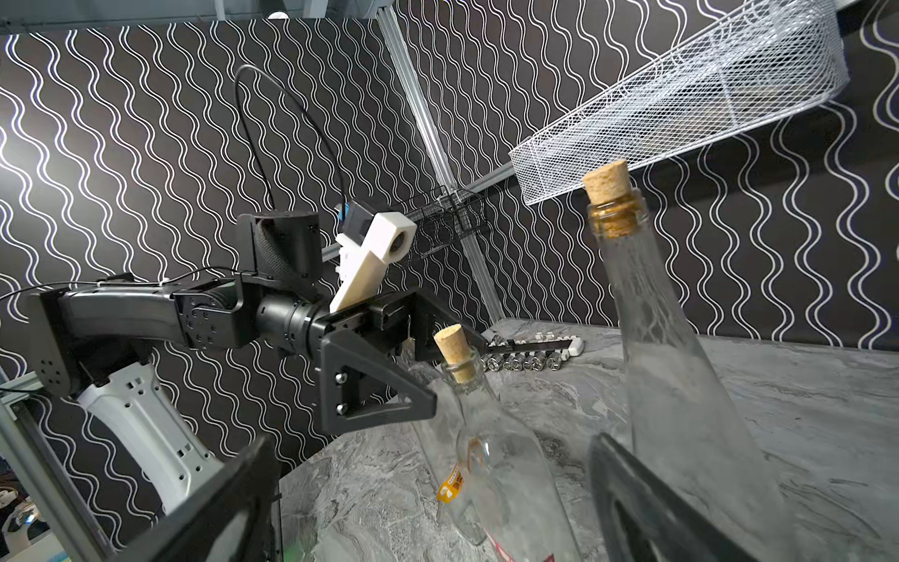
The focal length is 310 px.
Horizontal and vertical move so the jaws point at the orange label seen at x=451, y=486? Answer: Adjust 0.6 inches to the right and 10.8 inches down.
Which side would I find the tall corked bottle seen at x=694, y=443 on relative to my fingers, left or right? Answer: Easy: right.
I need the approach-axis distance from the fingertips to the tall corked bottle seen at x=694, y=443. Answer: Estimated 2.1 inches.
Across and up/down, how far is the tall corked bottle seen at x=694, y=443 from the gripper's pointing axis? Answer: The sideways and vertical offset from the gripper's axis to the tall corked bottle seen at x=694, y=443 is 5.5 inches to the right and 2.5 inches down.
